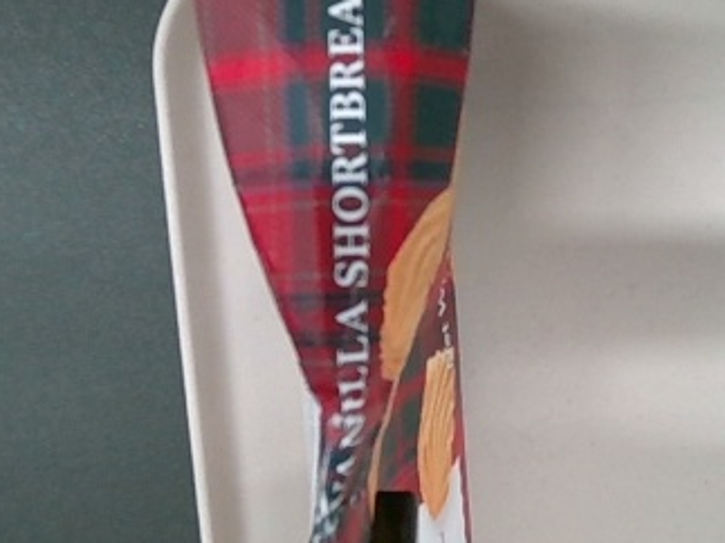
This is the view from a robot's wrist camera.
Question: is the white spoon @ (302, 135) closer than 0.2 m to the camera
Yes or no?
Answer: Not visible.

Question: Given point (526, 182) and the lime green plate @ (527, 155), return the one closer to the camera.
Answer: Not visible.

